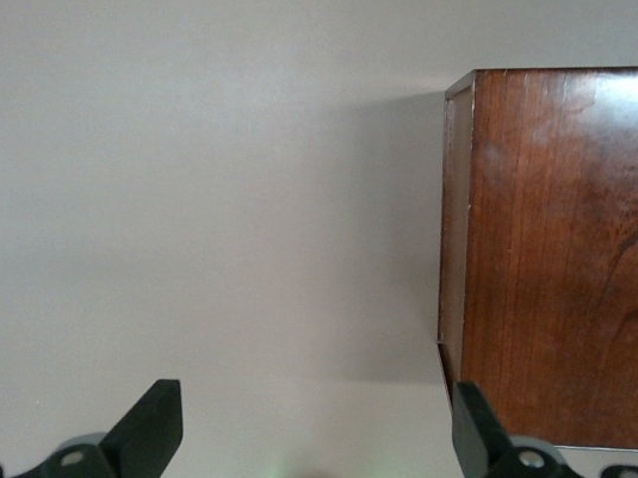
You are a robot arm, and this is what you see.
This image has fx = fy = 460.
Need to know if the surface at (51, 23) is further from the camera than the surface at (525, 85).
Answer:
yes
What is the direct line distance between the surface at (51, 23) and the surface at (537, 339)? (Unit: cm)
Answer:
70.2
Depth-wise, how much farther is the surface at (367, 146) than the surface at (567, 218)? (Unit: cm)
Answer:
21.9
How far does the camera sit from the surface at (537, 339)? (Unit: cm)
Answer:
40.4
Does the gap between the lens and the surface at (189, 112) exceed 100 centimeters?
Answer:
no
